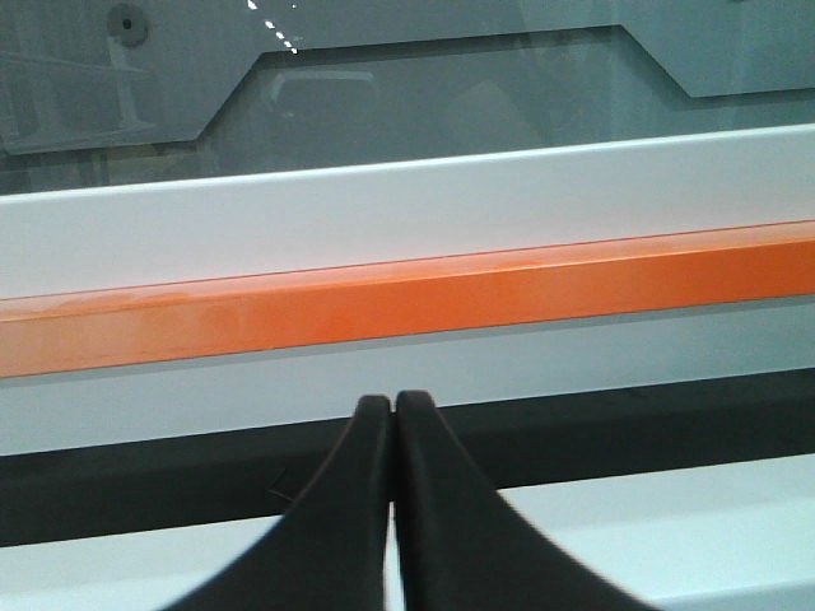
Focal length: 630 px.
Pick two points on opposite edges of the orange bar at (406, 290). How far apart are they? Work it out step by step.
Actual size ≈ 2.8 cm
Edge pixels: (403, 262), (411, 334)
Size in pixels = √((411 − 403)² + (334 − 262)²) = 72 px
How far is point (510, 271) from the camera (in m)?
0.218
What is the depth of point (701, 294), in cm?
22.4
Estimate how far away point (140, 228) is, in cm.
22.7
